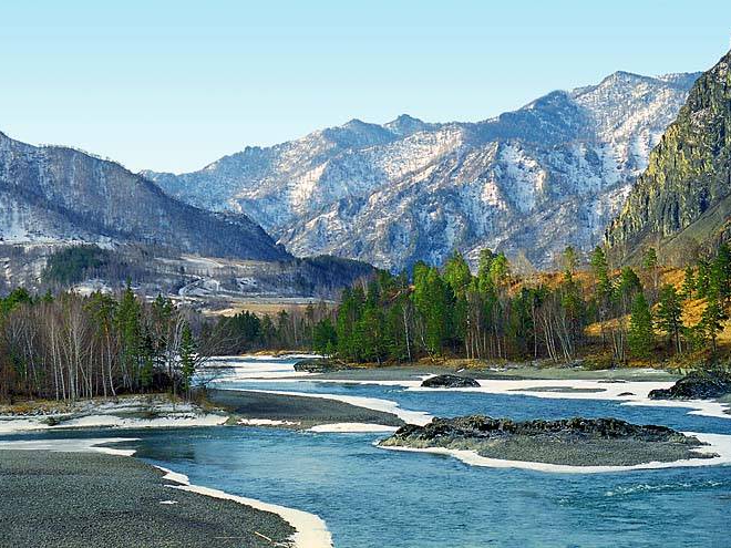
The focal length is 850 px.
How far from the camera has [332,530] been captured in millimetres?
39244

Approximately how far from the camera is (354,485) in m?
50.7

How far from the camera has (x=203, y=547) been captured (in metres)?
35.3

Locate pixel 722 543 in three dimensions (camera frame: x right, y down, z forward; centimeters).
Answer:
(1473, 1111, 3522)

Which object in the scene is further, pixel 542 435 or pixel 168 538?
pixel 542 435

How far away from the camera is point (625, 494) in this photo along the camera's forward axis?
45878 millimetres

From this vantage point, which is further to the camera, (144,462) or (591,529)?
(144,462)

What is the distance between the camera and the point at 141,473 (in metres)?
55.9

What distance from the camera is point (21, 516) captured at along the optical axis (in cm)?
4067

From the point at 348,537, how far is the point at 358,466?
19.8 meters

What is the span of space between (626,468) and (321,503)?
20363 mm

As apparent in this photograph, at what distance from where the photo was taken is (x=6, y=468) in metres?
57.0

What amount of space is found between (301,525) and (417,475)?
14740mm

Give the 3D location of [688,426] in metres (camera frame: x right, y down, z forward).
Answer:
(27.33, 12.96, 72.32)

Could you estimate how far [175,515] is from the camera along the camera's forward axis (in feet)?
137

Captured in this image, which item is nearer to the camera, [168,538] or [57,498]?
[168,538]

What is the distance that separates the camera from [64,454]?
65.9m

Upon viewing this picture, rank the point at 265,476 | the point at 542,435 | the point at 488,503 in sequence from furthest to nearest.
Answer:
the point at 542,435 → the point at 265,476 → the point at 488,503

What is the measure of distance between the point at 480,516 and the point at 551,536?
16.2 feet

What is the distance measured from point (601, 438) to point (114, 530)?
39.1 metres

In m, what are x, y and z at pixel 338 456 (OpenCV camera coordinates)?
(-1.99, 13.43, 62.65)

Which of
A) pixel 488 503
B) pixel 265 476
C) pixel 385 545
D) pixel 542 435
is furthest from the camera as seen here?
pixel 542 435

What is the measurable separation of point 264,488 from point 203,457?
1540 centimetres
